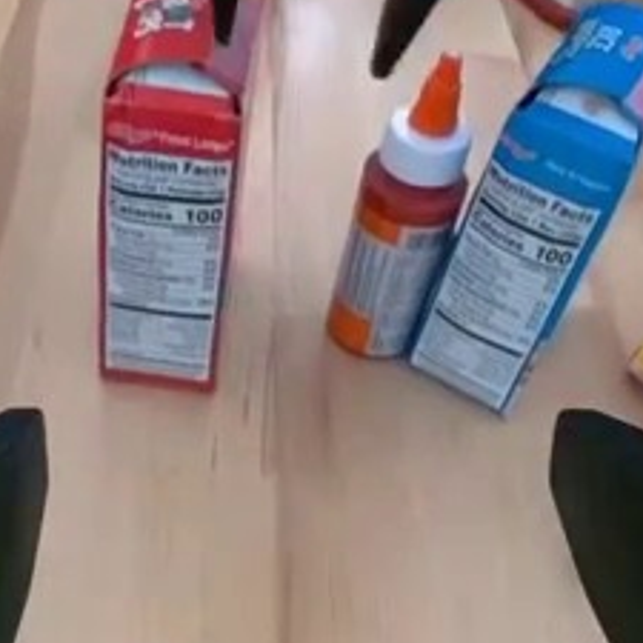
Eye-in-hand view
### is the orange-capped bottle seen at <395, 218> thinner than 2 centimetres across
no

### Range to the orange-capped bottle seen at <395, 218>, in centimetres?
Somewhere near 30 centimetres.

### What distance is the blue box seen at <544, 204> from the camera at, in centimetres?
Roughly 27 centimetres from the viewpoint.

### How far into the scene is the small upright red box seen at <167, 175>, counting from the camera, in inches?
About 10 inches from the camera.

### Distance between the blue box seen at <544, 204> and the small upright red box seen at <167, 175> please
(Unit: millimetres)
Approximately 109 millimetres.

